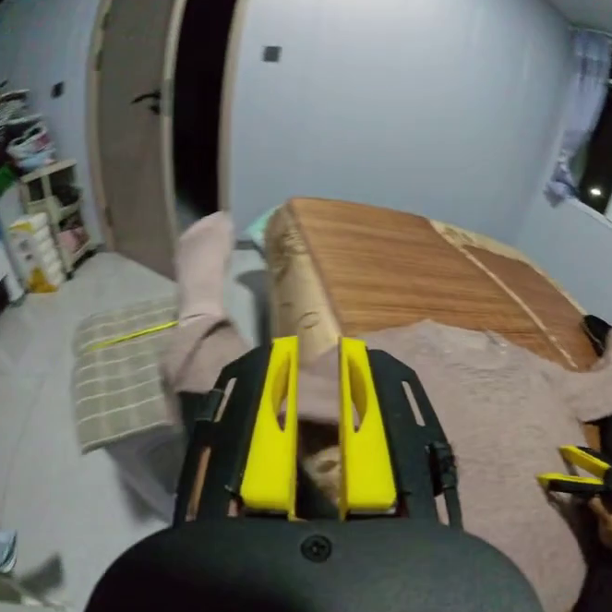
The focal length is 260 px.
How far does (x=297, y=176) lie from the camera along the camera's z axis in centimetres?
196.7

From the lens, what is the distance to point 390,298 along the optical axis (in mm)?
696

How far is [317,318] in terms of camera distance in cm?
59.6

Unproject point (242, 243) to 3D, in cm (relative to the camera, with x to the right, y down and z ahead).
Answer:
(-54.2, -54.4, 218.7)

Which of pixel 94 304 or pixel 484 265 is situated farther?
pixel 94 304

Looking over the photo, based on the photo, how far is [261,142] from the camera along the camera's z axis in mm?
1780

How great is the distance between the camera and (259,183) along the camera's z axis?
6.432 ft

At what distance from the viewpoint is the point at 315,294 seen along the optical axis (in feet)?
2.190

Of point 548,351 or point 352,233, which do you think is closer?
point 548,351

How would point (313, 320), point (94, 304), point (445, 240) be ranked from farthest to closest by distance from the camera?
point (94, 304) → point (445, 240) → point (313, 320)

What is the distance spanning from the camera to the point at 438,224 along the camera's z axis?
1.481 m

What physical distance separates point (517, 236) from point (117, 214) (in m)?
3.892

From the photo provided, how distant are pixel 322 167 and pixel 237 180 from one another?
66.7cm

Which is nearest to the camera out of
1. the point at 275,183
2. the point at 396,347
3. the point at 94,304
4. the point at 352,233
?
the point at 396,347

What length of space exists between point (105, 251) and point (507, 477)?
300.5 centimetres

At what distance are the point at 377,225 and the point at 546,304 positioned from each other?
37.27 inches

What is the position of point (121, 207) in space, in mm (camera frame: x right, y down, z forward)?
(-1426, -814, 1687)

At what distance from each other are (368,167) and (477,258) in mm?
1224

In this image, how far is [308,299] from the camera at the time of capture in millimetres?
666

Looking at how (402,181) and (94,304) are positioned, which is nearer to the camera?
(94,304)

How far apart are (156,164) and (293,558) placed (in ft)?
5.826

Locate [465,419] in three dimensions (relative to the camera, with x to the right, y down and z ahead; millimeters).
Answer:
(298, 202, 396)

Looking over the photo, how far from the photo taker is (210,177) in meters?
1.765
